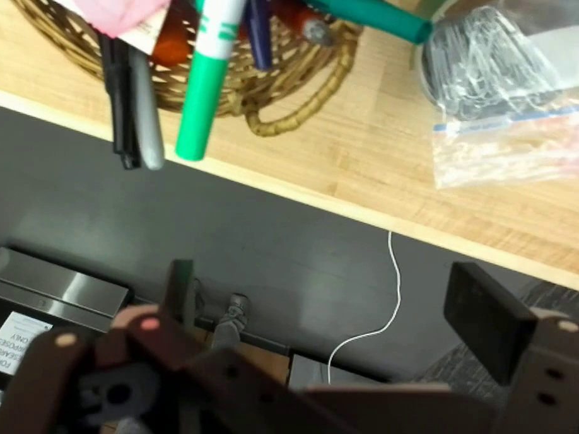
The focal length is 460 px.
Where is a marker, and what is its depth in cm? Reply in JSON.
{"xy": [209, 33], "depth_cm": 16.7}
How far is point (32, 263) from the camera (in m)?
2.428
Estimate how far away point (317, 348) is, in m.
2.476
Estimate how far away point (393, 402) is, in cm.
9.1
